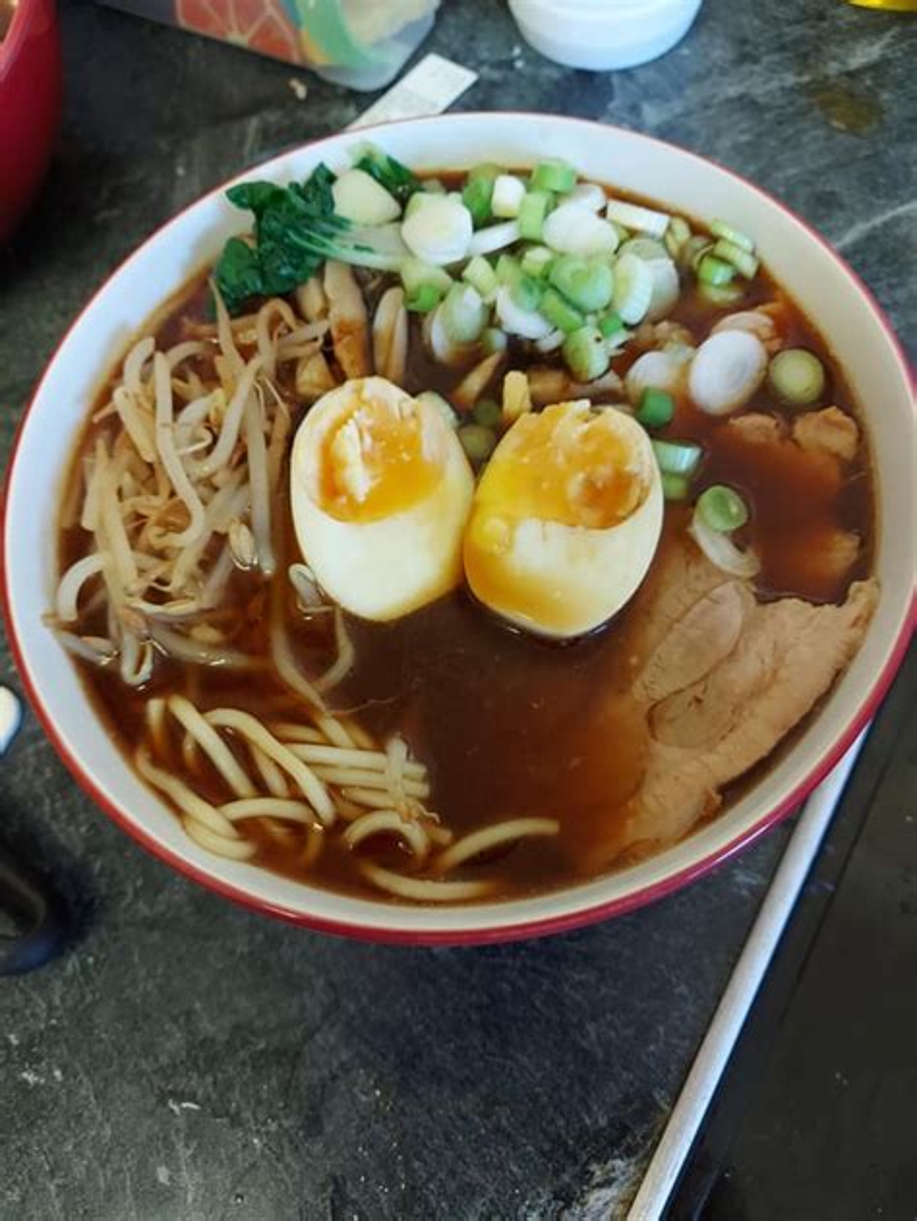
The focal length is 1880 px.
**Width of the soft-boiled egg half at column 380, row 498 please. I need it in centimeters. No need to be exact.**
Roughly 4 cm.

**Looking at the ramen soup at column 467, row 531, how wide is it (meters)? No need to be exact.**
Just about 0.19 m.

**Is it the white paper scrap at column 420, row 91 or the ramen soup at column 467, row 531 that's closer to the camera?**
the ramen soup

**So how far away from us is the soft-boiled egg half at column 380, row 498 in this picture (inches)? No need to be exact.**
I'd say 16 in.

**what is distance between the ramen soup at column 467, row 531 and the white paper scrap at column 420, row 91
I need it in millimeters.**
Approximately 174 mm.

